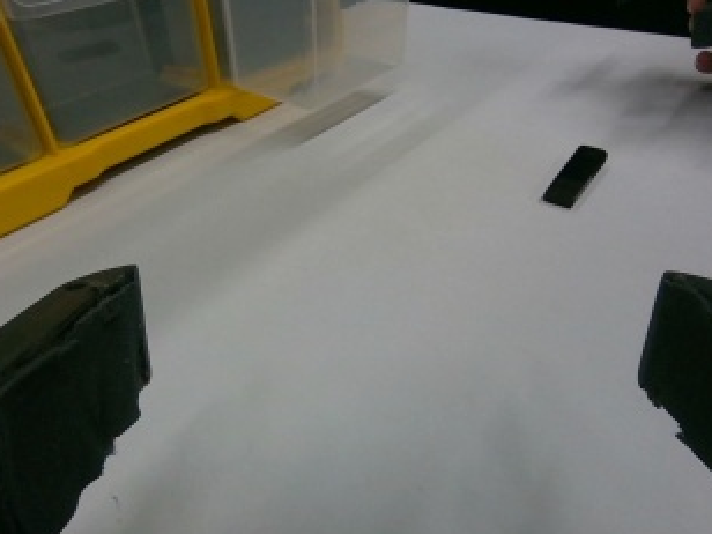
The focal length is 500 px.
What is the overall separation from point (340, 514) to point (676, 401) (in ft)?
0.324

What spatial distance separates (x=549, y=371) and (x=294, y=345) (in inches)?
3.80

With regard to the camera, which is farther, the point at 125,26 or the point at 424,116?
the point at 424,116

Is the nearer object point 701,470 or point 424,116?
point 701,470

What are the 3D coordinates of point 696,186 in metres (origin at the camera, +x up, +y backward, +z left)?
(0.046, -0.287, -0.194)

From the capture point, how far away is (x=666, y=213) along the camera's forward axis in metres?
0.266

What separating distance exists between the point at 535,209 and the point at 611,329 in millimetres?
89

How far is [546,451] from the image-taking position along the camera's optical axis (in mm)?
162

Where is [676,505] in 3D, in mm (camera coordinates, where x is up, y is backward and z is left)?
(-70, -148, -94)

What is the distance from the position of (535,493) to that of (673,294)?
3.71 inches

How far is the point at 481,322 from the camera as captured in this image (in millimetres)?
206

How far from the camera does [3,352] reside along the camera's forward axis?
61 mm

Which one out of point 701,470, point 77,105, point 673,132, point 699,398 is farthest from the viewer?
point 673,132

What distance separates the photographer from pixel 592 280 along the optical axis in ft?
0.743

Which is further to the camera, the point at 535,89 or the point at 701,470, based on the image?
the point at 535,89

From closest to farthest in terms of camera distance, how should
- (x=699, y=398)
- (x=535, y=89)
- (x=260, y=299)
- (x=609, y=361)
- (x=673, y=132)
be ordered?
(x=699, y=398) < (x=609, y=361) < (x=260, y=299) < (x=673, y=132) < (x=535, y=89)

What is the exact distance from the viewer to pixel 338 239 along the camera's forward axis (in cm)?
25.2

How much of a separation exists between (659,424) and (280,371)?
132 mm

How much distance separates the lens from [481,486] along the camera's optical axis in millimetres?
152

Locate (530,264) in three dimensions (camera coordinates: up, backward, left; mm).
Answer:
(1, -235, -81)

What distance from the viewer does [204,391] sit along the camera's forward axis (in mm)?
179

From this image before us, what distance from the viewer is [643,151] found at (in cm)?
32.2

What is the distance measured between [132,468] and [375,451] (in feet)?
0.253
